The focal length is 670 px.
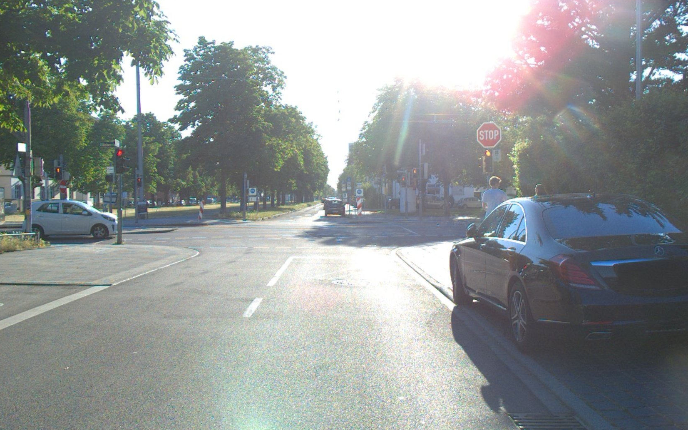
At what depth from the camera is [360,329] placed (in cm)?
775

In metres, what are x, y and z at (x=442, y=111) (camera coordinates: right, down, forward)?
(7.03, -7.05, 47.68)

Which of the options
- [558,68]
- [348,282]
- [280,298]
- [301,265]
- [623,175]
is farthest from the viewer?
[558,68]

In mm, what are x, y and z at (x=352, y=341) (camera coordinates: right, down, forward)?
(94, 1288, 7239)

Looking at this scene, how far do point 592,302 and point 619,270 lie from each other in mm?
346

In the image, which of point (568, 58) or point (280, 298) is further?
point (568, 58)

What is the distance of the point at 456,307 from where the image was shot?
9.30 metres

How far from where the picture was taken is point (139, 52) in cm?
1566

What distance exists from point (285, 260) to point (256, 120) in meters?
38.1

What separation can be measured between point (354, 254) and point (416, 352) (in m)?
12.3

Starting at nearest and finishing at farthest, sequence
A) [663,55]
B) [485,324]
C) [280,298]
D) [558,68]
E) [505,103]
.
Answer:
[485,324], [280,298], [663,55], [558,68], [505,103]

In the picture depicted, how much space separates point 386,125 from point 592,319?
55805mm

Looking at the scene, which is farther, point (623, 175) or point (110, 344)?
point (623, 175)

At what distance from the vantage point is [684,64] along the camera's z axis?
664 inches

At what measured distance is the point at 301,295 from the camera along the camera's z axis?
10191 mm

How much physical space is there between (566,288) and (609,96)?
1496cm

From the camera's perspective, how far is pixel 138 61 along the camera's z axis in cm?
1631

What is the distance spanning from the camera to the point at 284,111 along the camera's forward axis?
202 feet

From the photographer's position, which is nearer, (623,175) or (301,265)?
(623,175)

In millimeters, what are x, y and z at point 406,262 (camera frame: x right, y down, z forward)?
(1543, 1119, 16579)

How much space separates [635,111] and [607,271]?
8438 mm

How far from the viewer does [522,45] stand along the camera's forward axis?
1977 centimetres

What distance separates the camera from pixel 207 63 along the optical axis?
5154 centimetres
